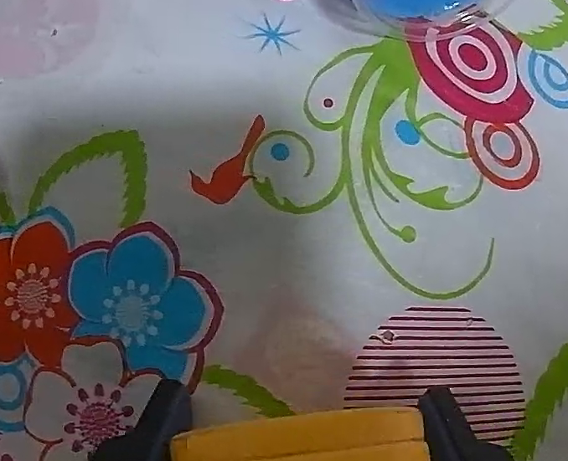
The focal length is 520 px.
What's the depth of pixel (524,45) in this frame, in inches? 7.2
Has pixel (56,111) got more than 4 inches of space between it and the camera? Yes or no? Yes
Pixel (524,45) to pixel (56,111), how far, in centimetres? 17.4
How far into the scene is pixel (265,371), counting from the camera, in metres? 0.130
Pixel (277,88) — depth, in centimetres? 15.6
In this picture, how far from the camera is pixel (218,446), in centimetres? 8.8
